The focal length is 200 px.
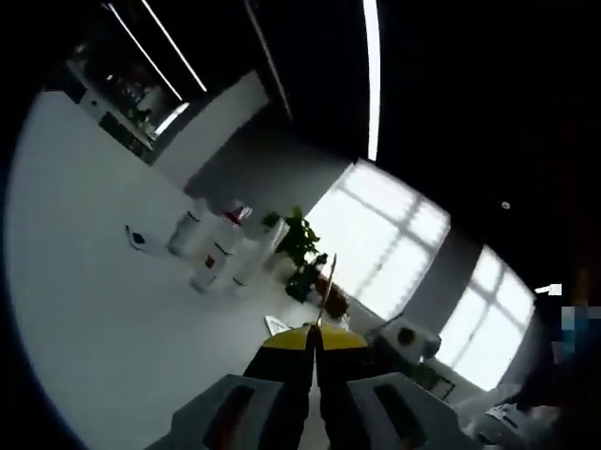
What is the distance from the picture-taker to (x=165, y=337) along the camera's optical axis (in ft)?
0.47

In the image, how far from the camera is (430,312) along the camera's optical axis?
192.1 centimetres

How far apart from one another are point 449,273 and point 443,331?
728 mm

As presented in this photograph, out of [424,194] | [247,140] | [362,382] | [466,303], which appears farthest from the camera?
[247,140]

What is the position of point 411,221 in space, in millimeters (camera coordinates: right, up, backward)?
(1292, 185, -2300)

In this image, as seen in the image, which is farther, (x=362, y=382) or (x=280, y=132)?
(x=280, y=132)

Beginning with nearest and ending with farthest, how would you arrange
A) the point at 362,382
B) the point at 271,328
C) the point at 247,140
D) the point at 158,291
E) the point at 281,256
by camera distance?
the point at 362,382 → the point at 158,291 → the point at 271,328 → the point at 281,256 → the point at 247,140

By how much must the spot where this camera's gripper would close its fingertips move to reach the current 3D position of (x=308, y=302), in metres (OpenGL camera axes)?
(-0.007, -0.284, -0.843)

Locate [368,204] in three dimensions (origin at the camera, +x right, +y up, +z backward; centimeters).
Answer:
(75.6, 40.8, -248.8)

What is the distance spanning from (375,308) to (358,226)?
40.40 inches

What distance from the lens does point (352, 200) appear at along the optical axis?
8.371 feet

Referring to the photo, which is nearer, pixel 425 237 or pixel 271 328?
pixel 271 328

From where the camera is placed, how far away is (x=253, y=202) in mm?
2835

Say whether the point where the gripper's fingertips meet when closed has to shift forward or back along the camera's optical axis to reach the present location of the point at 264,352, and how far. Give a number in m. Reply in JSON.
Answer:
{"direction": "back", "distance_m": 0.045}

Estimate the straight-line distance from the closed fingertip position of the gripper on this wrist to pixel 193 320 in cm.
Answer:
18.0

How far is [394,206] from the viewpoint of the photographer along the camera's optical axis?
7.893ft

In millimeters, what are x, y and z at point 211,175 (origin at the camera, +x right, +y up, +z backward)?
(-1647, 1011, -2925)

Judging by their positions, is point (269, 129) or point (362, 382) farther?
point (269, 129)

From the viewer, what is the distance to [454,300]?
188.0cm

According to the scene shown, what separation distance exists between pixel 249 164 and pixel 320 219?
62.80 inches

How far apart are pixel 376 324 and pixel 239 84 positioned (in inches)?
141.95

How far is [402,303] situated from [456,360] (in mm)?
1196

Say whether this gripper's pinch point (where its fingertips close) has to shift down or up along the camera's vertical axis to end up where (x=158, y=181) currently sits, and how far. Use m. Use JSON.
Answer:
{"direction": "up", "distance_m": 0.293}

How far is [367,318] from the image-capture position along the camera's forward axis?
204.9 cm

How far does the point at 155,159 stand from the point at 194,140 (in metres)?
0.61

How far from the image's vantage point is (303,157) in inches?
114.81

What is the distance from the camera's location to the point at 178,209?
611mm
